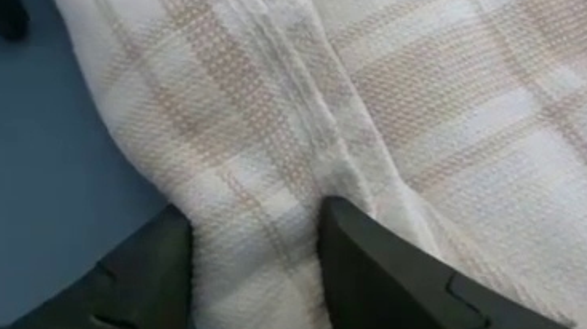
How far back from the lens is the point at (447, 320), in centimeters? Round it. The depth is 7 cm.
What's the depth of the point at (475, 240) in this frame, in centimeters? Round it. Looks like 11 cm.
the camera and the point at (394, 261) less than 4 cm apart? No
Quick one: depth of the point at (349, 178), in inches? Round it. Close to 4 in.
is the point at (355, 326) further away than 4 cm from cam Yes
